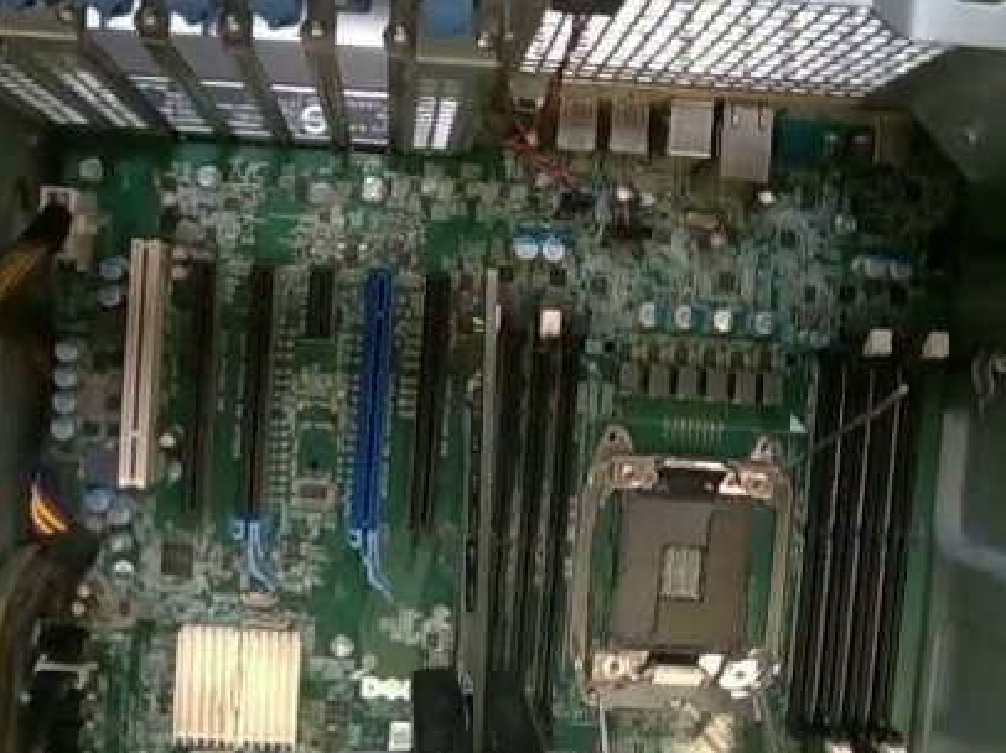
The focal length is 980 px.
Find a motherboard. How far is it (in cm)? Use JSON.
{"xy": [340, 474], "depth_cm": 35.4}
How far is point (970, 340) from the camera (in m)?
0.339
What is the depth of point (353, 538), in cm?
34.6
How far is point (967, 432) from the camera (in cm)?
34.5
